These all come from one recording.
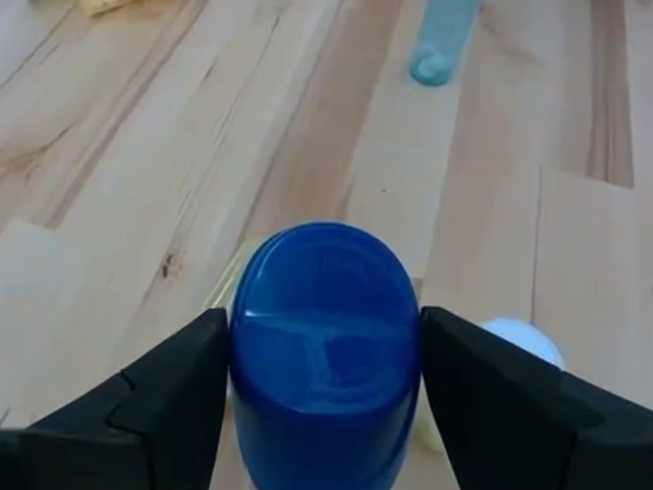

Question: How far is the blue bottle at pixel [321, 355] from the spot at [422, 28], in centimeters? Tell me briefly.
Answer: The distance is about 21.4 cm.

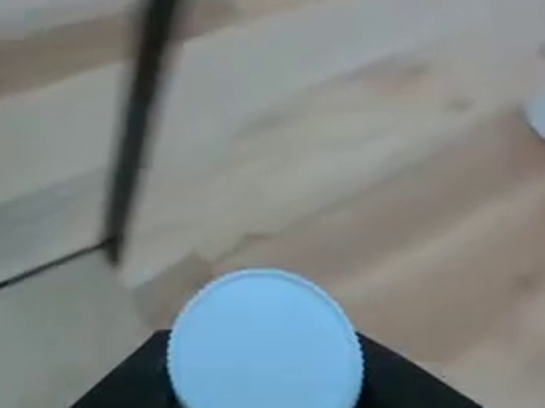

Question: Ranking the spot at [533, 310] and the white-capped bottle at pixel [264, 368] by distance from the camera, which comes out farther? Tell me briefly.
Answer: The spot at [533, 310] is further.

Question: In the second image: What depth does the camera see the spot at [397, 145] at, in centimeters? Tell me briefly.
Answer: Somewhere near 30.8 cm.

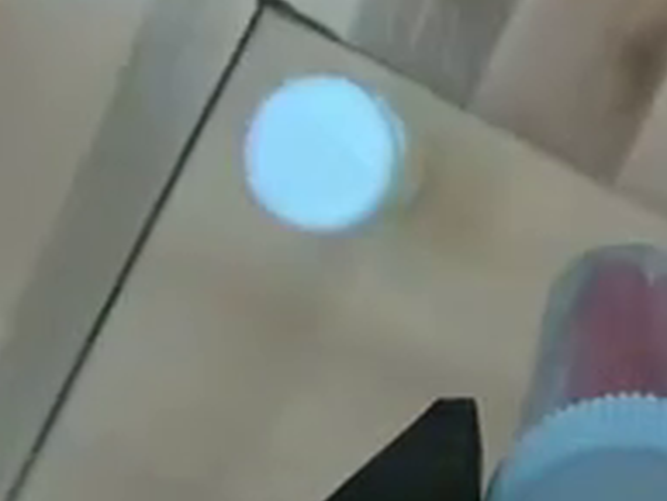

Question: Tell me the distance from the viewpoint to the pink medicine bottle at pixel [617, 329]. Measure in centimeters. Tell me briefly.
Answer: That's 10.7 cm.

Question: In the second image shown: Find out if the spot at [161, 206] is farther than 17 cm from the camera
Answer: Yes.

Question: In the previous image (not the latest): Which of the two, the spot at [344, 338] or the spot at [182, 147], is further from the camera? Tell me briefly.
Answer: The spot at [182, 147], it's more distant.

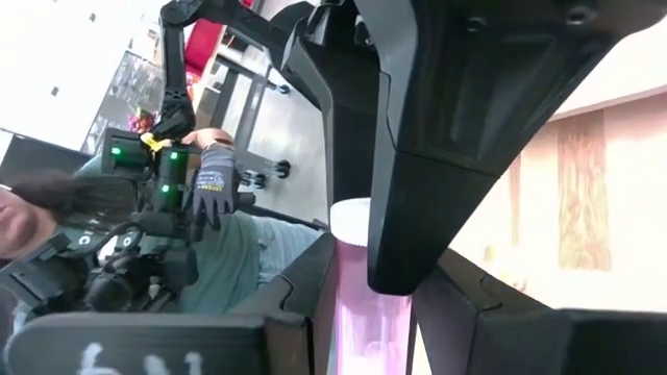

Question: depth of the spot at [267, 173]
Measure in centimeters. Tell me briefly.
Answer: 340.3 cm.

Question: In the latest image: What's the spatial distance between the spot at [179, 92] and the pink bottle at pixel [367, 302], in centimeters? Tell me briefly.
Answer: roughly 61.1 cm

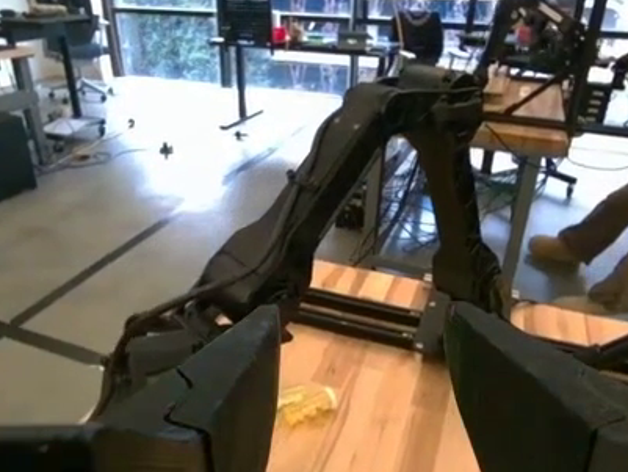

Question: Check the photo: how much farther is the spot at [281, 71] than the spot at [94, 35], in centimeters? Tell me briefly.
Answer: That's about 85.0 cm.

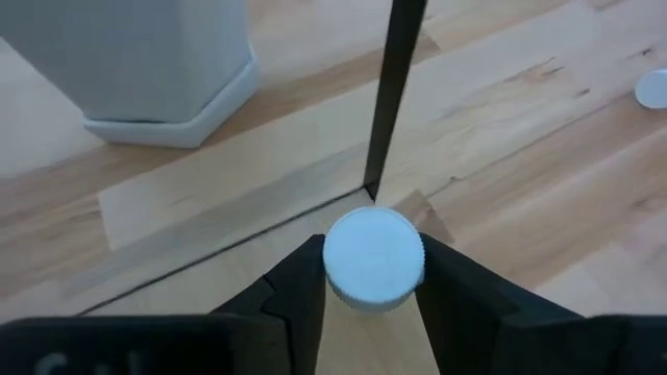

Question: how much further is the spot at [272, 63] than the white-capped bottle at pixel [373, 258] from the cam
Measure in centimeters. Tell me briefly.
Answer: The spot at [272, 63] sits 17.5 cm further back.

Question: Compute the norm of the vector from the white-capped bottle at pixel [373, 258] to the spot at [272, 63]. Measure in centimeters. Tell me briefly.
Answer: Around 21.9 cm, point to point.

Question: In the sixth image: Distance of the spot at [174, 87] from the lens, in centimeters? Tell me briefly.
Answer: I'd say 18.9 cm.

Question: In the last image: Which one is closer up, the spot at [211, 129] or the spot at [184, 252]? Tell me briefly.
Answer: The spot at [184, 252] sits closer.

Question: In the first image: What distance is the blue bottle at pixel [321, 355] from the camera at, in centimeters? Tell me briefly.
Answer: 9.3 cm or so.

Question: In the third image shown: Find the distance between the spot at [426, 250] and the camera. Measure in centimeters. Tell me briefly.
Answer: The depth is 25.4 cm.

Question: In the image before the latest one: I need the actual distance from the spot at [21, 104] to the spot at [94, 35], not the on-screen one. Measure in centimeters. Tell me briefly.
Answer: About 100.1 cm apart.

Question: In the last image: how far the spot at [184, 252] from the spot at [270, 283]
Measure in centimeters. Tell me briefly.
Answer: roughly 15.0 cm

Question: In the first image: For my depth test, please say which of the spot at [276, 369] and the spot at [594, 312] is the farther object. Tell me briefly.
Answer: The spot at [594, 312] is deeper.

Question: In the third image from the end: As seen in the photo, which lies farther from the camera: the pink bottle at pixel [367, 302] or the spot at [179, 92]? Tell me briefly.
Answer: The spot at [179, 92] is the farther one.

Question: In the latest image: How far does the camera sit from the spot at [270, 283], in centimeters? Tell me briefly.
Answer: 7.1 cm.

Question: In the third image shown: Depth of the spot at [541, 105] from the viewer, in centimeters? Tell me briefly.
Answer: Approximately 29.2 cm.

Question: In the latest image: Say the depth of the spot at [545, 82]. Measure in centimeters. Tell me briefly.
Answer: Maybe 25.9 cm.

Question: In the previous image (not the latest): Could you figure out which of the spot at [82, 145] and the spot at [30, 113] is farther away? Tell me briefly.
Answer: The spot at [82, 145], by depth.

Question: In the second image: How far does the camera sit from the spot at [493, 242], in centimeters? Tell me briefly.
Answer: About 29.8 cm.

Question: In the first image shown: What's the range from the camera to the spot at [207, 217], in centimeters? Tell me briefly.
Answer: It's about 21.7 cm away.

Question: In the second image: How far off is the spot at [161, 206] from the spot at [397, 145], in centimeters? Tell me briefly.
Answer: Approximately 11.6 cm.

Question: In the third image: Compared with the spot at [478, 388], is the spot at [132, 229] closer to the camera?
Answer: No.

